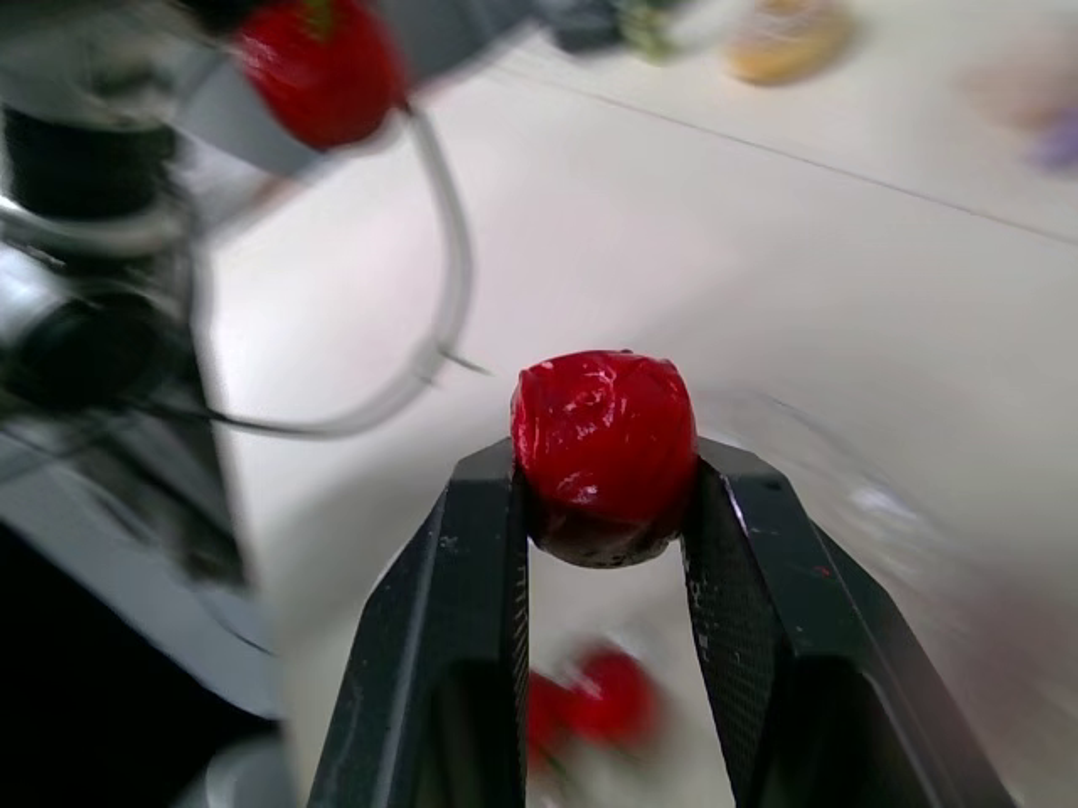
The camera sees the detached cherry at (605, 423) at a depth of 8 centimeters.
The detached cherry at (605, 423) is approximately 2 centimeters in width.
